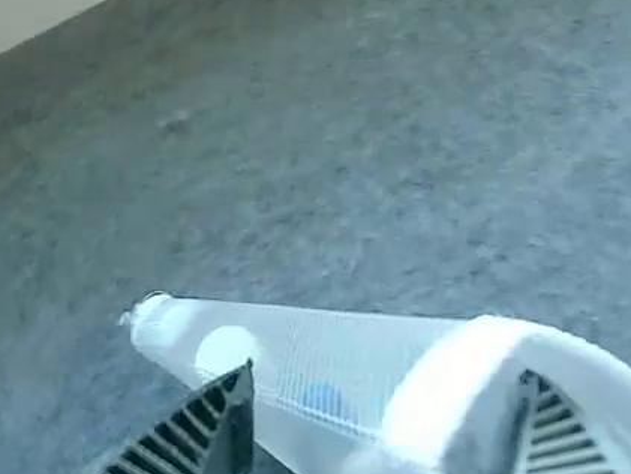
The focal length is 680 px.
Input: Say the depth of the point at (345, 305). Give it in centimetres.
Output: 34.4 centimetres
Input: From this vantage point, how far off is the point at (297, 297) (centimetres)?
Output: 35.0 centimetres
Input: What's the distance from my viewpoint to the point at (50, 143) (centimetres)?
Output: 42.3 centimetres
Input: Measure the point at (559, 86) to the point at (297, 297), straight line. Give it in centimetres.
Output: 18.8 centimetres
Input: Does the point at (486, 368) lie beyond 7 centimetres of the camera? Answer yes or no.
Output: yes
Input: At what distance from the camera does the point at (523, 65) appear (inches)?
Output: 15.8 inches
